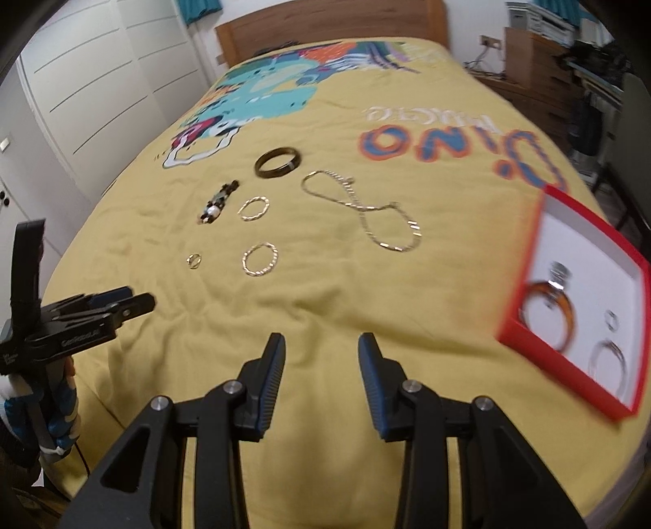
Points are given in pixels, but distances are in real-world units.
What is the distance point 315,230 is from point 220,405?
21.2cm

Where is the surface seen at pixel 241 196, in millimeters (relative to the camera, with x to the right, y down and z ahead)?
(-112, -108, 326)

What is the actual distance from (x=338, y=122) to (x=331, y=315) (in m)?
0.382

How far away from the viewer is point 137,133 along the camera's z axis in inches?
39.31

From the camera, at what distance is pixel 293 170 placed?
13.25 inches

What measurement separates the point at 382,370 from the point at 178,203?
41.5 cm

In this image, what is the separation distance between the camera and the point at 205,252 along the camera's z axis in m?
0.282

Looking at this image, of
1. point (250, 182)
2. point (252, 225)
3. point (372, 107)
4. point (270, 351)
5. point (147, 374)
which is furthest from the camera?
point (372, 107)

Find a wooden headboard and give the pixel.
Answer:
(325, 24)

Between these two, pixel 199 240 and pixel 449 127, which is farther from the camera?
pixel 449 127

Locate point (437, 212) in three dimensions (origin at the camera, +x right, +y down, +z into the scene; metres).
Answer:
(0.126, -0.067, 0.245)

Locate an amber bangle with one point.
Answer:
(549,313)

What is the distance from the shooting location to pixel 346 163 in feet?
1.045

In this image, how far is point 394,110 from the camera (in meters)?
0.418

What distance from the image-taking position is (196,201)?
352 mm

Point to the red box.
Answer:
(582, 301)

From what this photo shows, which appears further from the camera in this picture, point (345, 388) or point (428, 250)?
point (428, 250)

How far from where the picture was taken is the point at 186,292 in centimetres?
25.4

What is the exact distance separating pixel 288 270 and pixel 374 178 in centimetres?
16.2

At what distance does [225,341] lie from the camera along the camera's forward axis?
0.209 metres
